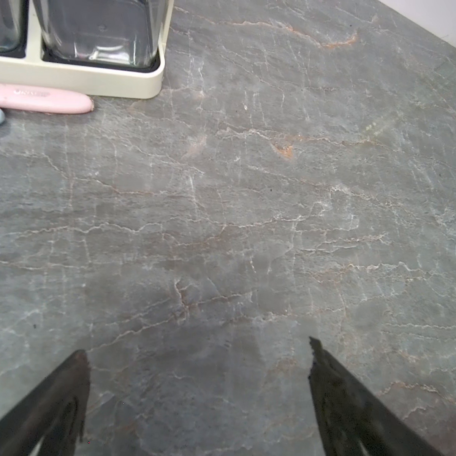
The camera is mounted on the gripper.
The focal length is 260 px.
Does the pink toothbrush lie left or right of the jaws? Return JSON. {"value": "left"}
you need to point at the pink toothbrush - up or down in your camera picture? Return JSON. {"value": "up"}
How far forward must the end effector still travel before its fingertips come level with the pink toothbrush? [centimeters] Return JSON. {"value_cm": 9.9}
